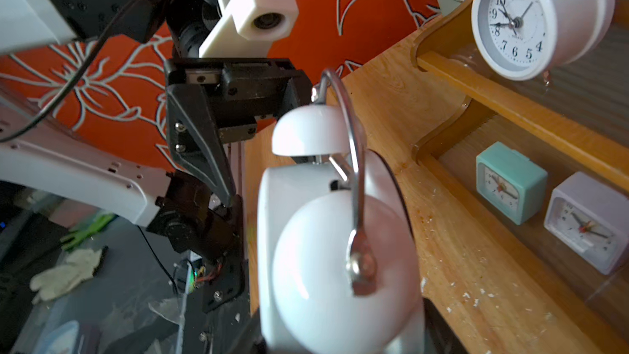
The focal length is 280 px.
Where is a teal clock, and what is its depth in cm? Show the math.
Pixel: (510, 179)
Endpoints: (491, 203), (527, 158)
Size in pixels = √((527 - 491)² + (203 - 158)²) = 58 px
Physical size ≈ 6.2 cm
Depth = focal length · physical size / size in pixels = 280 · 6.2 / 58 = 29.9 cm
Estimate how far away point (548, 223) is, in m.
0.28
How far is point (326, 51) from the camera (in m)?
0.70
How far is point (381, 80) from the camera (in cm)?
61.8
